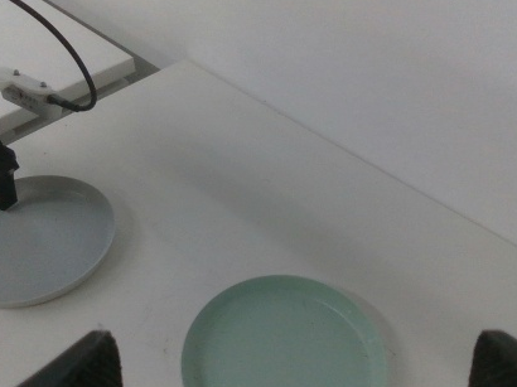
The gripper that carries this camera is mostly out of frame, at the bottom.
Question: In the direction the gripper is pointing, how far off is the green bowl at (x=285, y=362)?
(A) 35.6 centimeters
(B) 22.6 centimeters
Answer: (A)

